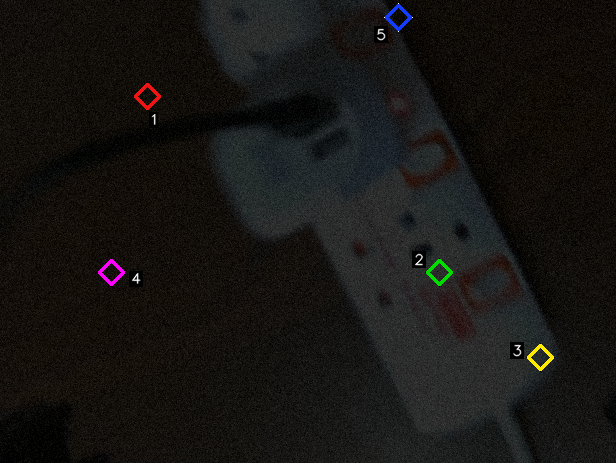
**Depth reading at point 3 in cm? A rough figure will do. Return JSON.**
{"estimate_cm": 21}

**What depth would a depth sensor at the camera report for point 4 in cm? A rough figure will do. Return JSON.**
{"estimate_cm": 29}

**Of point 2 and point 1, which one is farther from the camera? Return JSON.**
{"estimate": "point 1"}

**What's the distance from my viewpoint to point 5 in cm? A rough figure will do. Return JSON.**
{"estimate_cm": 23}

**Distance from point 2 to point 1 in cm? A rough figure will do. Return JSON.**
{"estimate_cm": 16}

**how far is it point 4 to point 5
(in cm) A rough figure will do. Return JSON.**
{"estimate_cm": 19}

